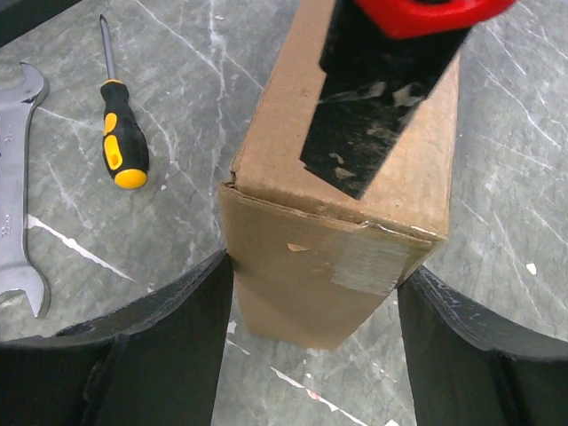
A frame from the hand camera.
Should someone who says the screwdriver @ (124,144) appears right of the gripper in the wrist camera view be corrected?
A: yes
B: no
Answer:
A: yes
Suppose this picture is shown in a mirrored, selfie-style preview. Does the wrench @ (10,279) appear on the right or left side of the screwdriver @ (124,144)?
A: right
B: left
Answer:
A: right
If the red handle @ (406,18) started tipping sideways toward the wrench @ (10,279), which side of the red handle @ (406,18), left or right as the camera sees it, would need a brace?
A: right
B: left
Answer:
B: left
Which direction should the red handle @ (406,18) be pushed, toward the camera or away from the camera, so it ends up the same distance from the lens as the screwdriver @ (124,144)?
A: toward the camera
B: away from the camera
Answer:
B: away from the camera
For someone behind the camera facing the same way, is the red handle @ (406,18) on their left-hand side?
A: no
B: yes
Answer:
A: no
